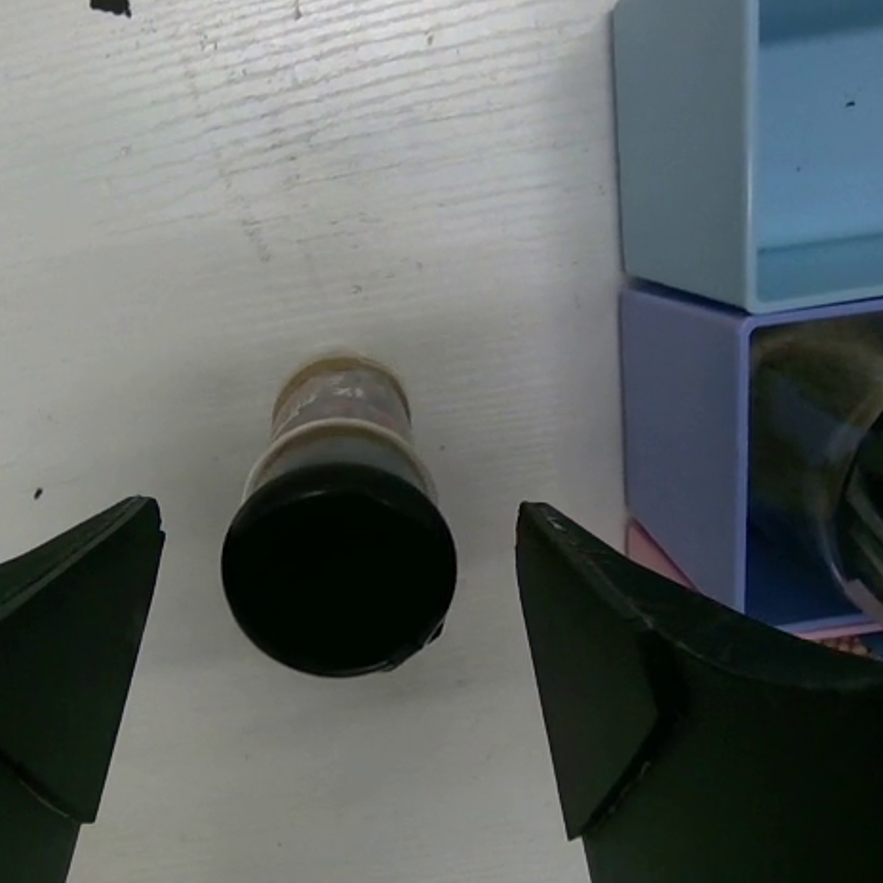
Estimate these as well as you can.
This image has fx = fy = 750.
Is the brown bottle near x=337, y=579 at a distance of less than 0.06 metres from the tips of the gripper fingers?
yes
